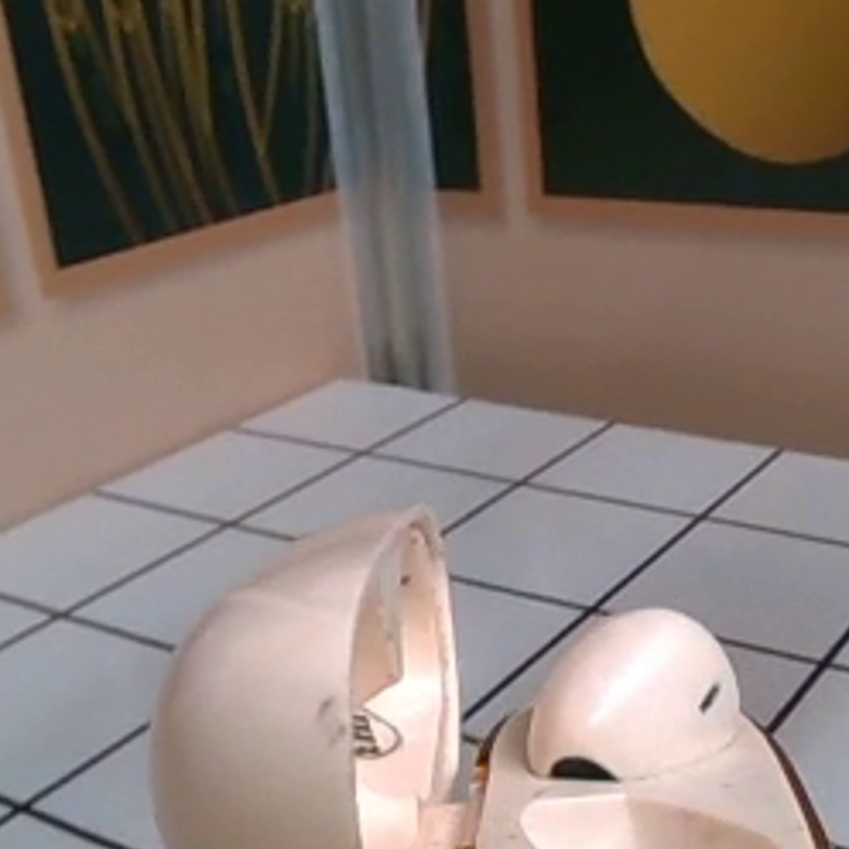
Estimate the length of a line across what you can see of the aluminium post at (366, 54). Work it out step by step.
Physical size ≈ 6.0 cm
Edges: (319, 59), (421, 50)
Size in the image = sqrt((421 - 319)^2 + (59 - 50)^2) = 102 px
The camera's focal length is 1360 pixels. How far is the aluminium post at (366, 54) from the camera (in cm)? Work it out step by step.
Depth = focal length * physical size / size in the image = 1360 * 6.0 / 102 = 80.0 cm
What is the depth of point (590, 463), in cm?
69.4
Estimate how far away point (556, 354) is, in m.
0.828
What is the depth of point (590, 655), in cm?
9.7
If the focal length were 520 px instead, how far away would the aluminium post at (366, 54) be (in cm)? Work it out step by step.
Depth = focal length * physical size / size in the image = 520 * 6.0 / 102 = 30.6 cm
